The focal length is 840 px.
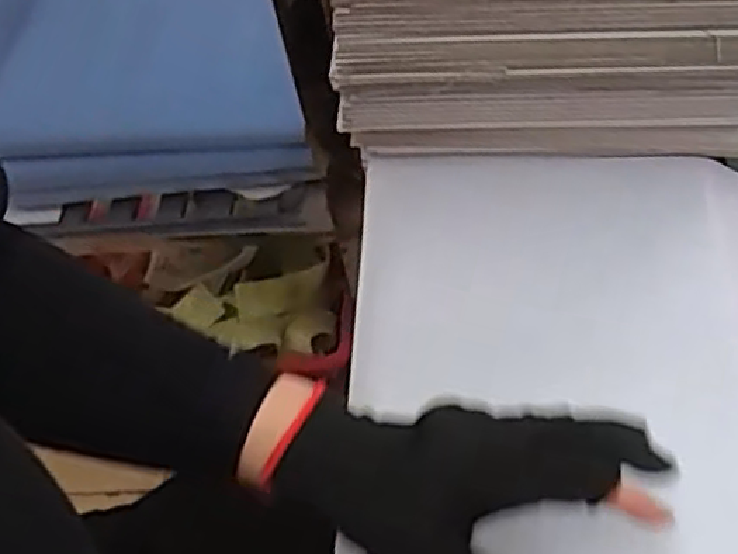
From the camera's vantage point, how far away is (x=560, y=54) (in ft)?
1.672

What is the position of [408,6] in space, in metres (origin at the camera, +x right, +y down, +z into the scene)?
(0.023, -0.164, 0.494)

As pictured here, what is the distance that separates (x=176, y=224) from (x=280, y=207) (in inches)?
4.49

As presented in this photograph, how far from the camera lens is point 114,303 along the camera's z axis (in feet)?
1.377

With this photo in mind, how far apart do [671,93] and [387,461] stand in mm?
304

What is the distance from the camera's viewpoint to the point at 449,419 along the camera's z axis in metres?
0.430

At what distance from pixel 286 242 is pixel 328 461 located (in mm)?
808

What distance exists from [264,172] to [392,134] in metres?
0.312

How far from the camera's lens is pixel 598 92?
0.537 metres

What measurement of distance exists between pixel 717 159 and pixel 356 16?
0.301 metres

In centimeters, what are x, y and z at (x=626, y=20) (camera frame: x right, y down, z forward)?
(15.6, -15.6, 47.9)

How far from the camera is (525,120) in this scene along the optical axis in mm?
573

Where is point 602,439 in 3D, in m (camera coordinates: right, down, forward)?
(0.118, 0.080, 0.424)

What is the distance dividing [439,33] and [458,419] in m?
0.234

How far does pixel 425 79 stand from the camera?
0.545 meters

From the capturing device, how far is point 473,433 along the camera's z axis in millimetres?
424

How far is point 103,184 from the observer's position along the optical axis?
3.007ft

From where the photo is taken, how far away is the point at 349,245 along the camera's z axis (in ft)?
2.918
